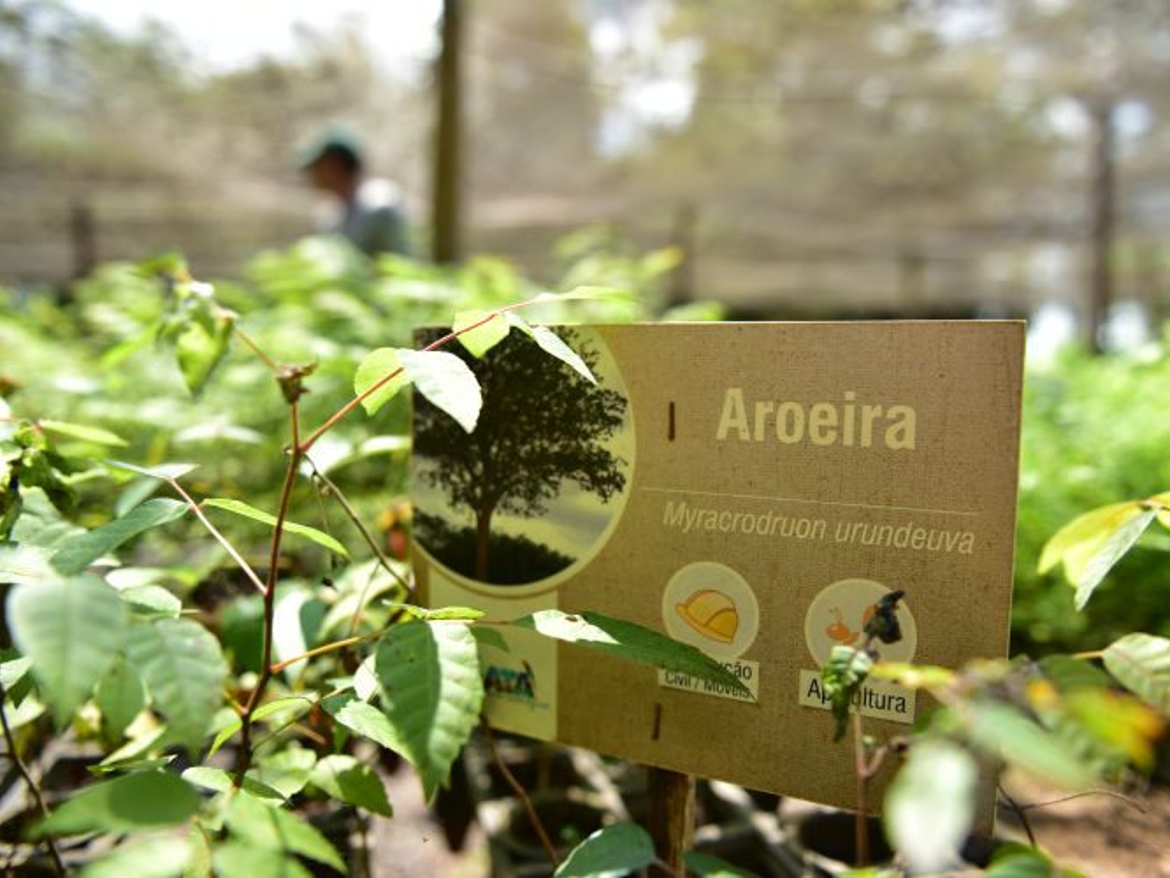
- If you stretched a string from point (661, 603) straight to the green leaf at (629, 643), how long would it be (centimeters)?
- About 6.8 cm
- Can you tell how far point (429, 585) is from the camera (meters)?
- About 0.502 m
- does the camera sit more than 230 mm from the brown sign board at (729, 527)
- Yes
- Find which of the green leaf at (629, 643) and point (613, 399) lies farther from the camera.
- Point (613, 399)
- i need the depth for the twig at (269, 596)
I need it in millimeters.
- About 363 mm
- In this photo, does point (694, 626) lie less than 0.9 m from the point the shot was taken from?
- Yes
